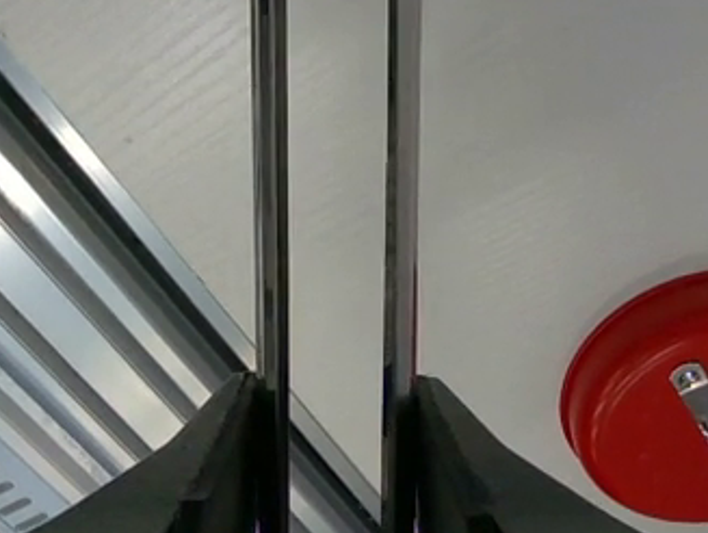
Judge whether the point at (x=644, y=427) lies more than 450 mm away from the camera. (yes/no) no
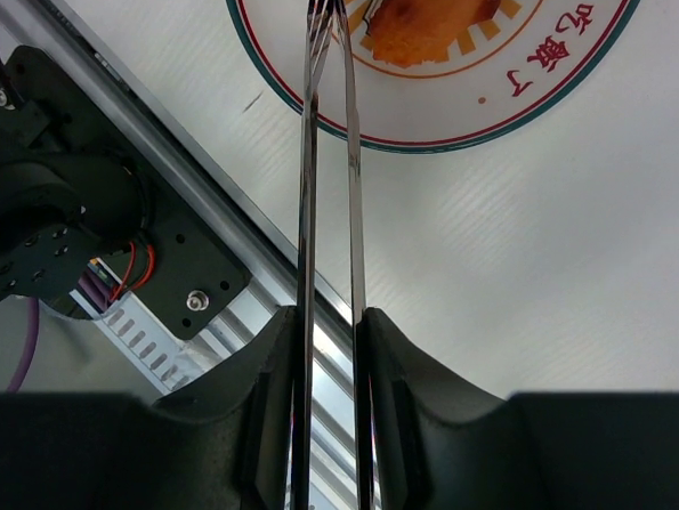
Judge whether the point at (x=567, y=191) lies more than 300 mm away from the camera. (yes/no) no
